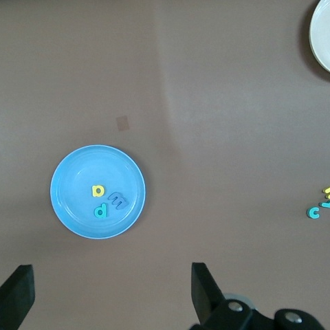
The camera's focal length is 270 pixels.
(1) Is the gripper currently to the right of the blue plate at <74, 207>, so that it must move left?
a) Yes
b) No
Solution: a) Yes
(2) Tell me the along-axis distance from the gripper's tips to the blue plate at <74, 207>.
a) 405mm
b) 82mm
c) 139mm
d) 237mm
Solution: a) 405mm
